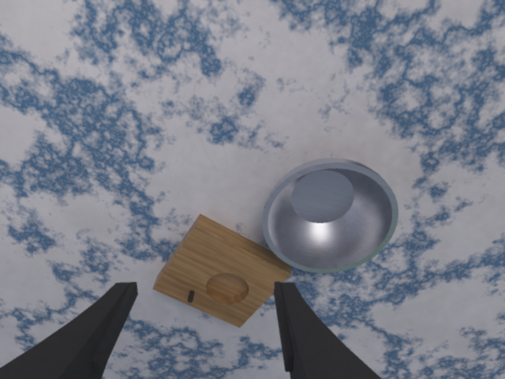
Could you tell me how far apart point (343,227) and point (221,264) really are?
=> ~4.6 in
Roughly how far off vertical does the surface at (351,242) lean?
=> ~29 deg
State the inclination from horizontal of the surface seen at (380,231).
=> ~77 deg
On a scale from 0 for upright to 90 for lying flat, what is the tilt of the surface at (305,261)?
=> ~10 deg
